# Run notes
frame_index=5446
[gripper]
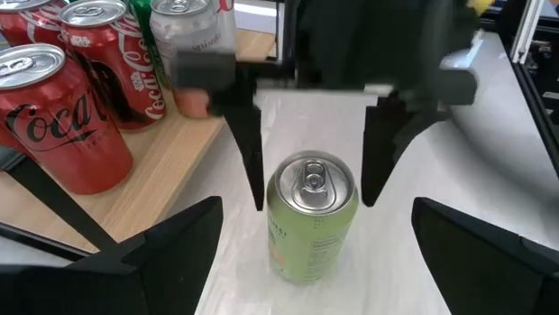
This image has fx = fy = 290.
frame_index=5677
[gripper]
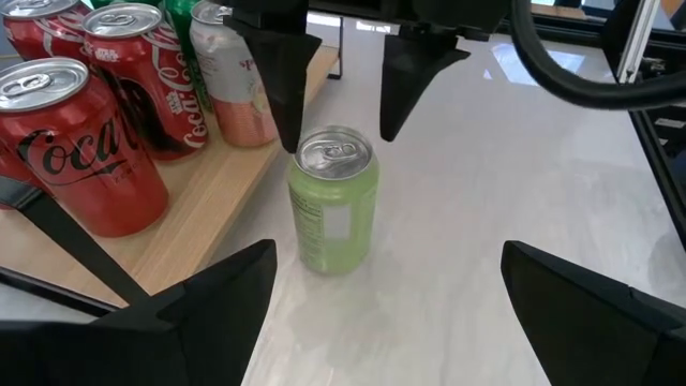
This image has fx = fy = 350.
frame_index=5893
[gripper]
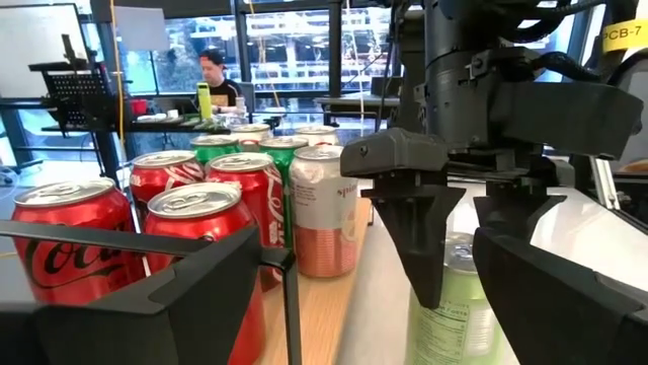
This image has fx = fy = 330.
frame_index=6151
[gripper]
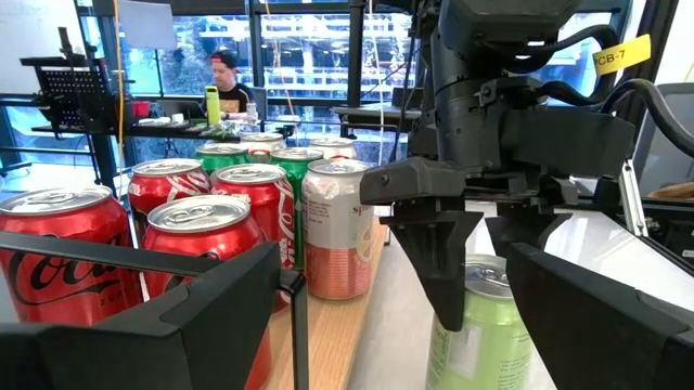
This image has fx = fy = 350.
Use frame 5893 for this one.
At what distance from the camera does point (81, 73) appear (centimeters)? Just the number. 269.8
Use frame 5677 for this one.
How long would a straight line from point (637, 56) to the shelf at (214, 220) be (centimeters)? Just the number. 66.0
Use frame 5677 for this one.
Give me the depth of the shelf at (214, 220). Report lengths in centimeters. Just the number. 28.2
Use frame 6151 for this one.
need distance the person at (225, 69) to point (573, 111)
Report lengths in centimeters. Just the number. 294.5
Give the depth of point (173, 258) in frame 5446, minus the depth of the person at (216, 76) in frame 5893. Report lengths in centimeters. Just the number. -272.1
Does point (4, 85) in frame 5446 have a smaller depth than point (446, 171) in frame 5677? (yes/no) Yes.
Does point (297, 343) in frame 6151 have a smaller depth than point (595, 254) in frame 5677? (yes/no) Yes.
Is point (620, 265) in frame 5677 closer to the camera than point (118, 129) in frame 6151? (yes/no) Yes.
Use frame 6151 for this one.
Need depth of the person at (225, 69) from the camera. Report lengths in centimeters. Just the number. 274.8
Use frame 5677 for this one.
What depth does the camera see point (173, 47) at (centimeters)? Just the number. 27.6
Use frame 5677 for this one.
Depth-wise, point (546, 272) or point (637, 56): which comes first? point (546, 272)
